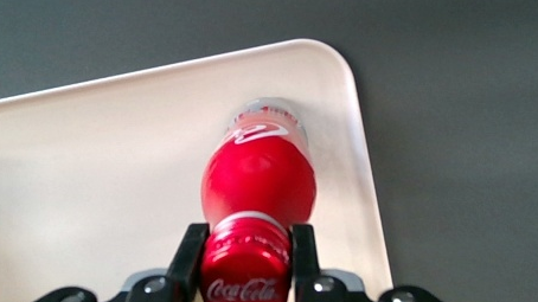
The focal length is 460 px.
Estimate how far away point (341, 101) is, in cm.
30.5
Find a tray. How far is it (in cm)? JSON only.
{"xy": [69, 184], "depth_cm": 31.9}
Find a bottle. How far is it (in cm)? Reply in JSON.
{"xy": [258, 180], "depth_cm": 16.5}
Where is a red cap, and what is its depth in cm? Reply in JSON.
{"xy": [245, 281], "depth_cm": 12.3}
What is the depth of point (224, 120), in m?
0.311
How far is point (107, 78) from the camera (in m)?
0.310
